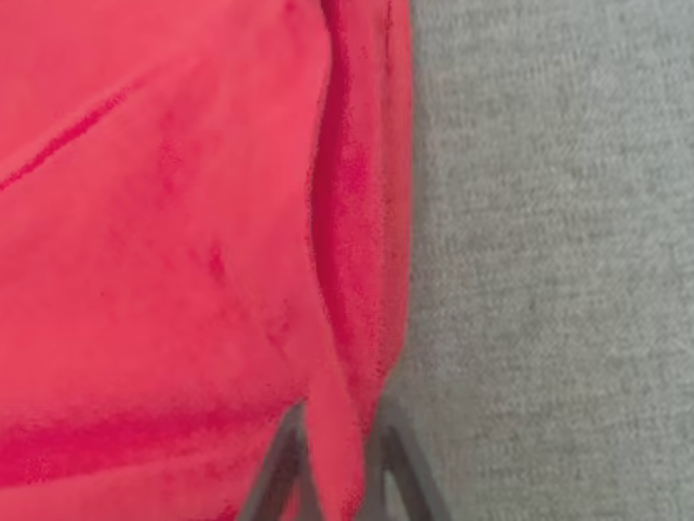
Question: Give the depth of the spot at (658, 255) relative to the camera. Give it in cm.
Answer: 13.3 cm

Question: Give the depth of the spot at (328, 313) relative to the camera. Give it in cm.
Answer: 13.0 cm

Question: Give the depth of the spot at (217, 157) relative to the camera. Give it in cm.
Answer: 14.9 cm

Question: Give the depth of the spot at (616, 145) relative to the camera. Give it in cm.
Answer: 14.0 cm

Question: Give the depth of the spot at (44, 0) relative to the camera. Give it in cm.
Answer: 17.0 cm

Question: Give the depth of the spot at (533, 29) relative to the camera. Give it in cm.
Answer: 14.9 cm

